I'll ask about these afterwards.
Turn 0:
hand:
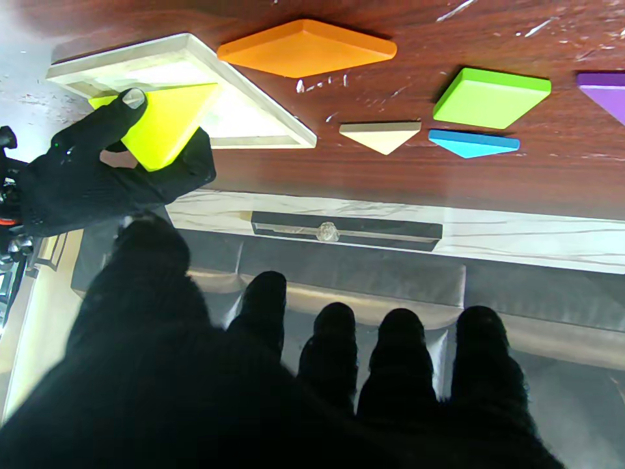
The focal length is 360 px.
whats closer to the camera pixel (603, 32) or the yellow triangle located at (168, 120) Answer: pixel (603, 32)
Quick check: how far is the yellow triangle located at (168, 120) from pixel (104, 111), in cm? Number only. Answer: 4.3
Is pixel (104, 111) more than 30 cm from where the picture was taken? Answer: Nope.
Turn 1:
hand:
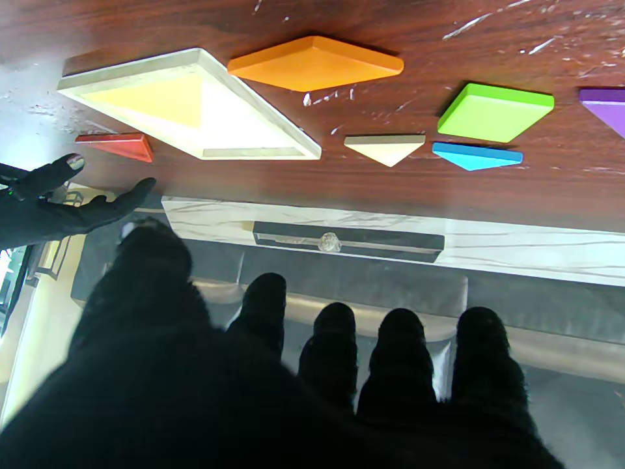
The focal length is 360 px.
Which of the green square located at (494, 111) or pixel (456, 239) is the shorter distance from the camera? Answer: green square located at (494, 111)
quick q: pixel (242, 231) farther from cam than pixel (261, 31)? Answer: Yep.
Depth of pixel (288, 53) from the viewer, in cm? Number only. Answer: 18.3
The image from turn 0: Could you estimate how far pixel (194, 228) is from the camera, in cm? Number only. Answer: 77.6
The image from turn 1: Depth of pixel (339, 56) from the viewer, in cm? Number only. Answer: 17.8
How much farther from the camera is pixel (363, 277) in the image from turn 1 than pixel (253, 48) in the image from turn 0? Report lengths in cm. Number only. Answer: 45.3
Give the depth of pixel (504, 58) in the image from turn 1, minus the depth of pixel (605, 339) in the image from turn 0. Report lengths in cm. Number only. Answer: -32.9
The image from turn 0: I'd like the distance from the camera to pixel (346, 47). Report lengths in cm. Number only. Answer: 17.4
